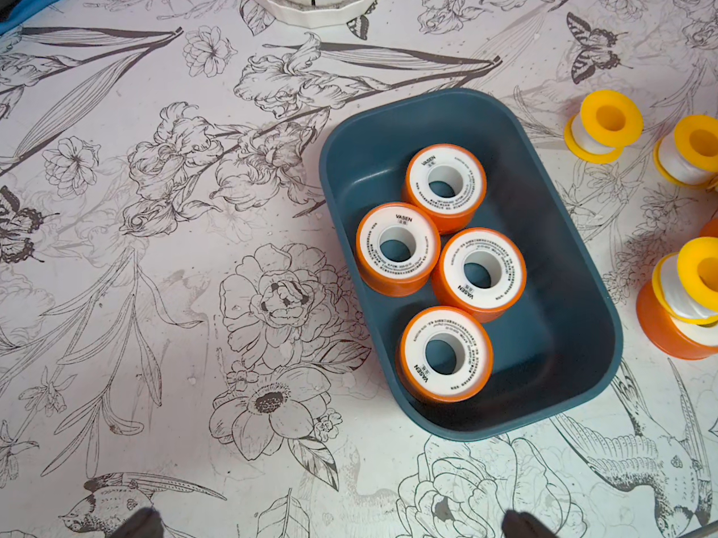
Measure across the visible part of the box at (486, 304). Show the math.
Real span ≈ 24.5 cm
Endpoints: (415, 96), (528, 424)
Span in pixels = √((528 - 415)² + (424 - 96)²) = 347 px
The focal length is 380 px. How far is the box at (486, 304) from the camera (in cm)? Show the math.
Depth = focal length × real span / span in pixels = 380 × 24.5 / 347 = 26.8 cm
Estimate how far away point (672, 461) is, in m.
0.30
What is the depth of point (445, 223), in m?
0.33
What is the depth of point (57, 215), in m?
0.36
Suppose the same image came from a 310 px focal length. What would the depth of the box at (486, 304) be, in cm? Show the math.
Depth = focal length × real span / span in pixels = 310 × 24.5 / 347 = 21.9 cm
